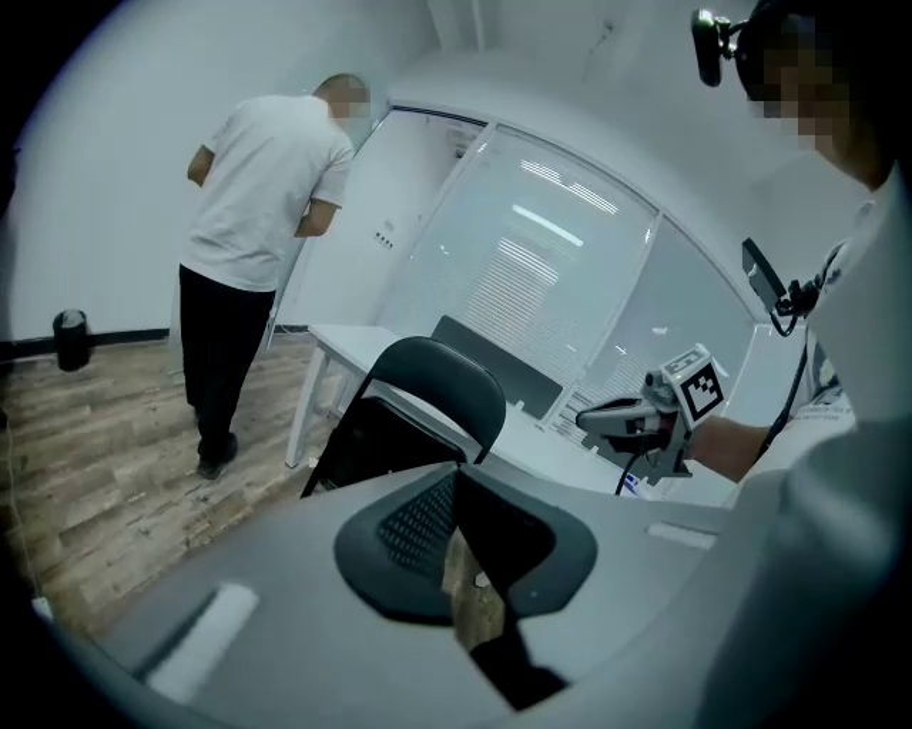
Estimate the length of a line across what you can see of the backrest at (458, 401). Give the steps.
True size ≈ 39.6 cm
Edges: (380, 357), (502, 426)
Size in the image = √((502 - 380)² + (426 - 357)²) = 140 px
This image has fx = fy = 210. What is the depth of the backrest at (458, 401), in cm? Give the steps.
Distance from the camera = focal length · true size / size in the image = 210 · 39.6 / 140 = 59.4 cm
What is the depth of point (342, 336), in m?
0.72
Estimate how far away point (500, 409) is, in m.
0.58
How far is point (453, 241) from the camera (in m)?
1.10
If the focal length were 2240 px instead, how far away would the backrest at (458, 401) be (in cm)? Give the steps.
Distance from the camera = focal length · true size / size in the image = 2240 · 39.6 / 140 = 633.6 cm
